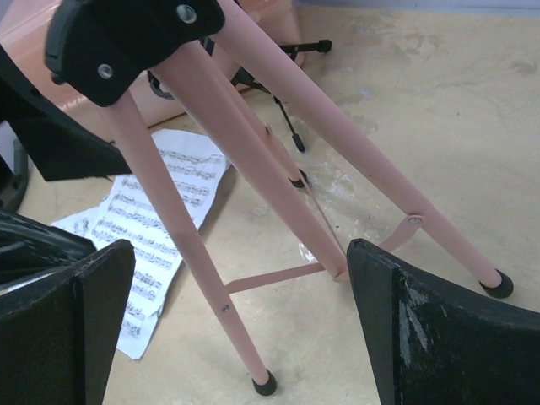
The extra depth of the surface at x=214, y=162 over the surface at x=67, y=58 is 36 centimetres.
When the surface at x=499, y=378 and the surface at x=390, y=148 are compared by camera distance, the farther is the surface at x=390, y=148.
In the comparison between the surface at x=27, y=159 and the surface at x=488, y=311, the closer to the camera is the surface at x=488, y=311.
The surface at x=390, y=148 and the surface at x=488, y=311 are 35 centimetres apart.
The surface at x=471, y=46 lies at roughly 43 centimetres from the camera.
